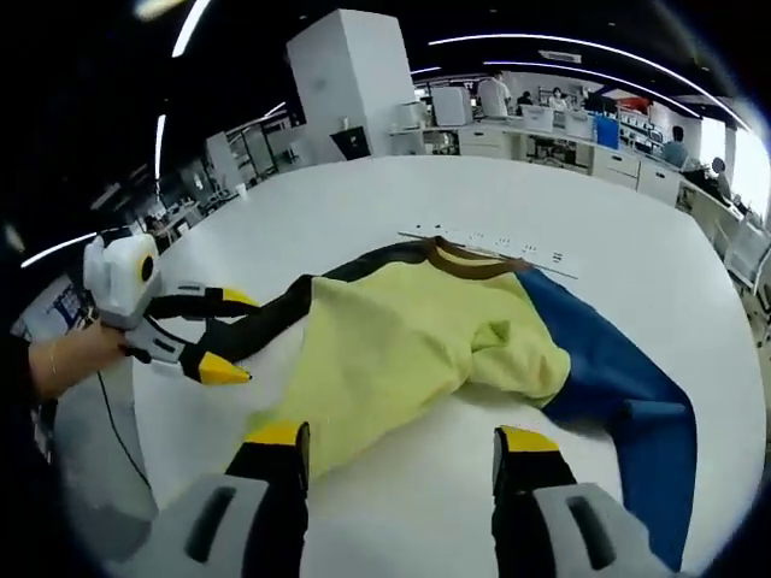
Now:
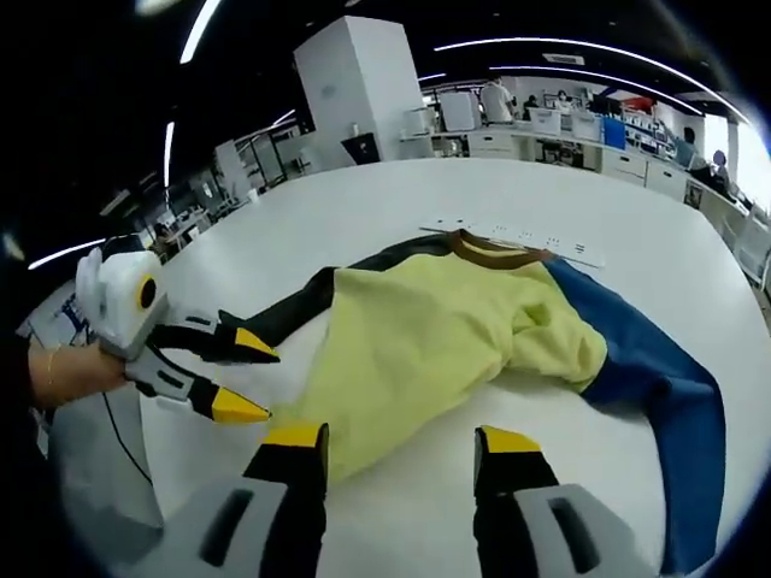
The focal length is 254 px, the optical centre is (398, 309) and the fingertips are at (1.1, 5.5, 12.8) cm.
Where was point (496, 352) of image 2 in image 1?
[456, 367]
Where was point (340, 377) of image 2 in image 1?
[313, 385]
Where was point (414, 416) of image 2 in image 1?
[379, 424]
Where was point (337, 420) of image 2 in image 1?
[314, 423]
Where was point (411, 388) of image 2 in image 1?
[379, 397]
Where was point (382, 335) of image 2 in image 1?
[355, 344]
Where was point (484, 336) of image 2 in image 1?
[447, 351]
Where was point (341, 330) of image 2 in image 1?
[316, 338]
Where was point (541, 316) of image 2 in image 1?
[504, 333]
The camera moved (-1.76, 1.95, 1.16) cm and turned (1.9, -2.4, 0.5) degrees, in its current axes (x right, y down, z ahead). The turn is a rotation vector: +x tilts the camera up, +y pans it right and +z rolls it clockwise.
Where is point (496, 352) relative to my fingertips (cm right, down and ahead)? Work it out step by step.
Match in image 1: (456, 367)
Lens distortion: too large to triangulate
Depth ≈ 15.6 cm
Right of the camera ≈ 6.5 cm
Down from the camera ≈ 2.8 cm
From the fingertips = (right, down, depth) - fingertips = (6.5, 2.8, 15.6) - (1.1, 5.5, 12.8) = (5.4, -2.7, 2.8) cm
Between the fingers? no
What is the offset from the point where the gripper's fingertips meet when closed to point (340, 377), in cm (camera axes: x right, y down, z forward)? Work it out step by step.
Match in image 1: (313, 385)
Lens distortion: too large to triangulate
Depth ≈ 18.7 cm
Right of the camera ≈ -4.4 cm
Down from the camera ≈ 5.2 cm
From the fingertips = (right, down, depth) - fingertips = (-4.4, 5.2, 18.7) - (1.1, 5.5, 12.8) = (-5.5, -0.3, 5.9) cm
Between the fingers? no
